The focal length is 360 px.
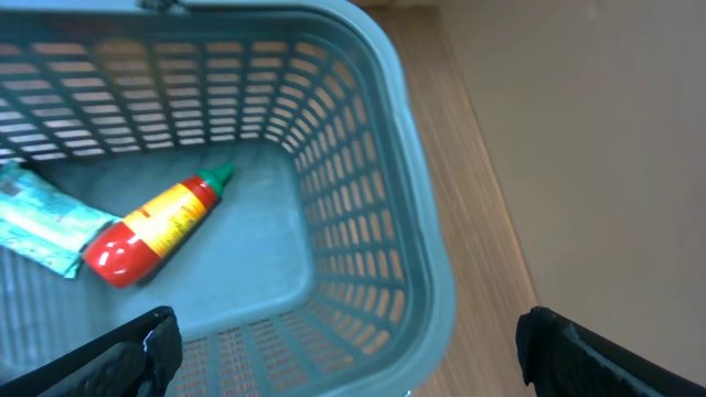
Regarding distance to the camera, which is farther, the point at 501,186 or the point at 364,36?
the point at 501,186

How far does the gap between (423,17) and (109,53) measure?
23.25 inches

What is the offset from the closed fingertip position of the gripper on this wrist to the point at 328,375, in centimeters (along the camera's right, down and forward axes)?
(-1.8, 9.4, 16.4)

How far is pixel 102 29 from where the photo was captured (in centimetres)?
22.9

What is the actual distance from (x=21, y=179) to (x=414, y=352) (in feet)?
1.363

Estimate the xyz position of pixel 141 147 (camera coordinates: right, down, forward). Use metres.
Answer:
(-0.251, -0.062, 0.422)

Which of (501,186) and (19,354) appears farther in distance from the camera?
(501,186)

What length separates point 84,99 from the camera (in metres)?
0.300

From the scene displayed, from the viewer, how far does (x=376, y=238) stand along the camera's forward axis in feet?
1.077

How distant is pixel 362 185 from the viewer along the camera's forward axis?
334 millimetres

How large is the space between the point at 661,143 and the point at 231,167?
0.531 meters

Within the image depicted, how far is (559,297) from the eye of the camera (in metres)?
0.620

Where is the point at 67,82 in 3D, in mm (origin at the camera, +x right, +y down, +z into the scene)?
(-218, -90, 270)

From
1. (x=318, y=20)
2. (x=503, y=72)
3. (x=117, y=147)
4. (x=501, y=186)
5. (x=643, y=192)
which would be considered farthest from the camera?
(x=501, y=186)

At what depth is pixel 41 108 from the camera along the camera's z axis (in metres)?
0.293

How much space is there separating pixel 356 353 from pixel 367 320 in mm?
40

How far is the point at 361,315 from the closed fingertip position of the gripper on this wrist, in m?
0.258

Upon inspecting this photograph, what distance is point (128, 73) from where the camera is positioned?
0.282 meters

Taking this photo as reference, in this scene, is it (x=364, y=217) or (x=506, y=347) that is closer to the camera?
(x=364, y=217)

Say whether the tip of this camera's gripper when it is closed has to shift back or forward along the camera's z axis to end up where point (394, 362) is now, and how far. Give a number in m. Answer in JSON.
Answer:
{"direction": "forward", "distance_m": 0.162}

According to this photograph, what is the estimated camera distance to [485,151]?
68.1cm

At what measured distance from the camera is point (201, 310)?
0.430m

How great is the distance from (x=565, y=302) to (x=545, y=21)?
0.455 meters

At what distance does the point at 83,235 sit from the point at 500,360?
62.6 centimetres

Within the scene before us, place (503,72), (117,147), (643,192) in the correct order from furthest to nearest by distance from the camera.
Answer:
1. (503,72)
2. (643,192)
3. (117,147)

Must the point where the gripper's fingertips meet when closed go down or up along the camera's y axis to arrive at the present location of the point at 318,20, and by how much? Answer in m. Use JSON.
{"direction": "up", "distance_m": 0.169}

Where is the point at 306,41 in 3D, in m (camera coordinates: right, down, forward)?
(-0.038, -0.129, 0.289)
